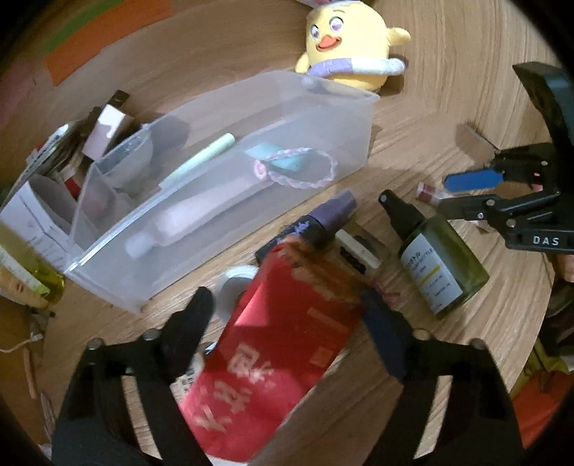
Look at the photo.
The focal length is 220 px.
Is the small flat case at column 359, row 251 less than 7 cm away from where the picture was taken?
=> No
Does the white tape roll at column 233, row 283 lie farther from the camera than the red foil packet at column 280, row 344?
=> Yes
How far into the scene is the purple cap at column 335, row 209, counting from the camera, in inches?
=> 5.9 in
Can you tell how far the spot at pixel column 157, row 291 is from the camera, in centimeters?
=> 15.0 cm
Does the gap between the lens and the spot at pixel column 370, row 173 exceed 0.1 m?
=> Yes
